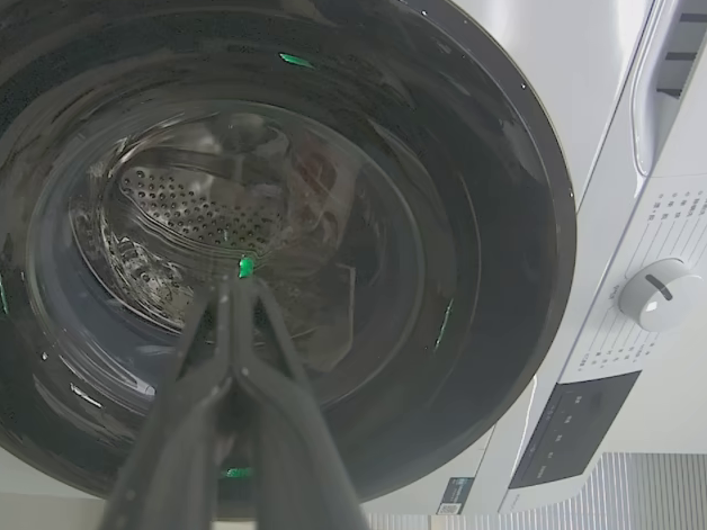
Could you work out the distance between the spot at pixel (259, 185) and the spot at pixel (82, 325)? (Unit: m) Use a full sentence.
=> Measured point to point, the spot at pixel (259, 185) and the spot at pixel (82, 325) are 0.203 m apart.
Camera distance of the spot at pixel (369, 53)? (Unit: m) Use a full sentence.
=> The estimated depth of the spot at pixel (369, 53) from the camera is 0.326 m.
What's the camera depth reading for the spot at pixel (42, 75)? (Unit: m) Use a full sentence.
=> From the lens, the spot at pixel (42, 75) is about 0.302 m away.
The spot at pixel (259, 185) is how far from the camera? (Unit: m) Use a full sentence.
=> The z-distance from the camera to the spot at pixel (259, 185) is 0.441 m.
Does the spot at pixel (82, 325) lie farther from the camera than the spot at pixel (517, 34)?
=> yes
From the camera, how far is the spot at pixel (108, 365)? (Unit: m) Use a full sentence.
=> In camera coordinates, the spot at pixel (108, 365) has a depth of 0.480 m.
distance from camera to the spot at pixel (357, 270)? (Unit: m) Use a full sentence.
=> The depth of the spot at pixel (357, 270) is 0.463 m.
